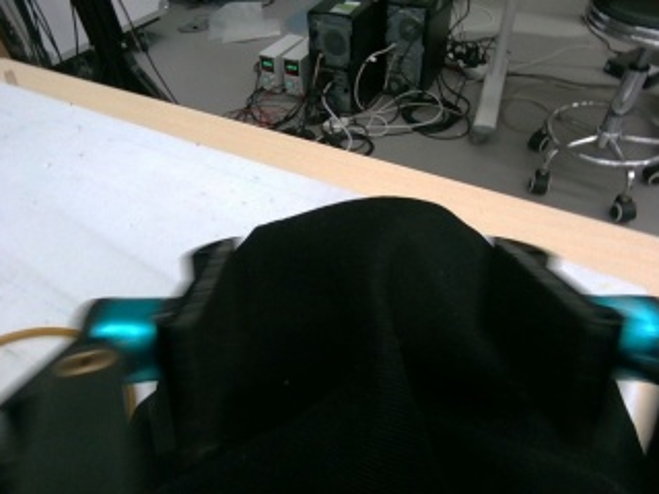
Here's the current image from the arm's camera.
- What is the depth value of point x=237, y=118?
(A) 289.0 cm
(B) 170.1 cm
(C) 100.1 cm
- (B)
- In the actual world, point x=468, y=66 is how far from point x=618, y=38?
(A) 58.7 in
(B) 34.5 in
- (B)
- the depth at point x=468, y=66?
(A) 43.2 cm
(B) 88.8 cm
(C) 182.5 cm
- (C)
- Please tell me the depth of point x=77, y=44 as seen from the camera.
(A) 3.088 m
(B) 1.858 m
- (B)
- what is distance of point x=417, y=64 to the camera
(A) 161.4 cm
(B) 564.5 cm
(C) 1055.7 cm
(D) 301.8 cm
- (A)
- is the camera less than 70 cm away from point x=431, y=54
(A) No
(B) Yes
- (A)
